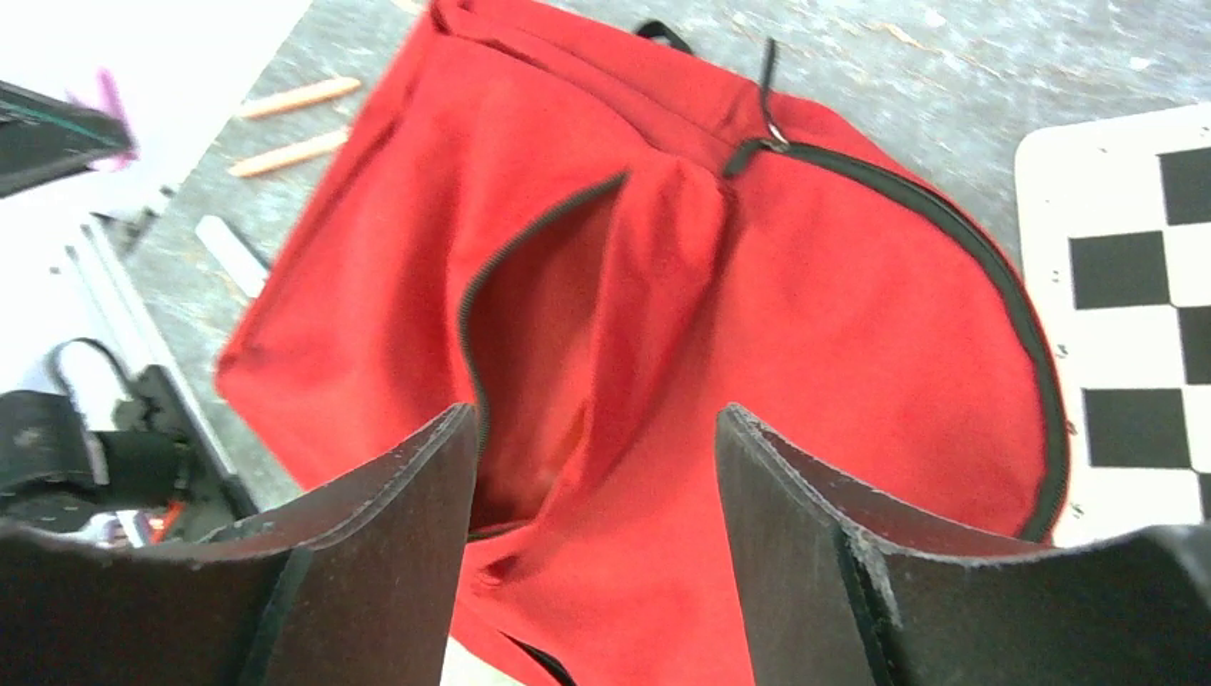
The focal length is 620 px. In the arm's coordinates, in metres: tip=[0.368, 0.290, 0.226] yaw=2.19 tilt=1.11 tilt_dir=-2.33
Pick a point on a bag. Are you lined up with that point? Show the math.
Bag: pixel (611, 246)
Going straight down, the gripper lands at: (738, 442)
Gap right in the picture ≈ -0.028 m
Gap up in the picture ≈ 0.076 m
Picture right, in the arm's axes = (cos(yaw), sin(yaw)) = (cos(2.19), sin(2.19)) = (-0.580, 0.814)
Picture up, in the arm's axes = (-sin(yaw), cos(yaw)) = (-0.814, -0.580)
Move = gap right * picture right + gap up * picture up = -0.028 * (-0.580, 0.814) + 0.076 * (-0.814, -0.580) = (-0.046, -0.067) m
Goal = tip + move = (0.368, 0.290) + (-0.046, -0.067) = (0.322, 0.223) m
Length of the move = sqrt((-0.046)^2 + (-0.067)^2) = 0.081 m
Lined up (within 0.02 m)? 0.081 >= 0.02, so no
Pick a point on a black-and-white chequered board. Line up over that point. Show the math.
Black-and-white chequered board: pixel (1116, 172)
Going straight down, the gripper lands at: (738, 442)
Gap right in the picture ≈ 0.188 m
Gap up in the picture ≈ 0.128 m
Picture right, in the arm's axes = (cos(yaw), sin(yaw)) = (cos(2.19), sin(2.19)) = (-0.580, 0.814)
Picture up, in the arm's axes = (-sin(yaw), cos(yaw)) = (-0.814, -0.580)
Move = gap right * picture right + gap up * picture up = 0.188 * (-0.580, 0.814) + 0.128 * (-0.814, -0.580) = (-0.213, 0.079) m
Goal = tip + move = (0.368, 0.290) + (-0.213, 0.079) = (0.155, 0.369) m
Length of the move = sqrt((-0.213)^2 + 0.079^2) = 0.227 m
Lined up already (within 0.02 m)? 0.227 >= 0.02, so no
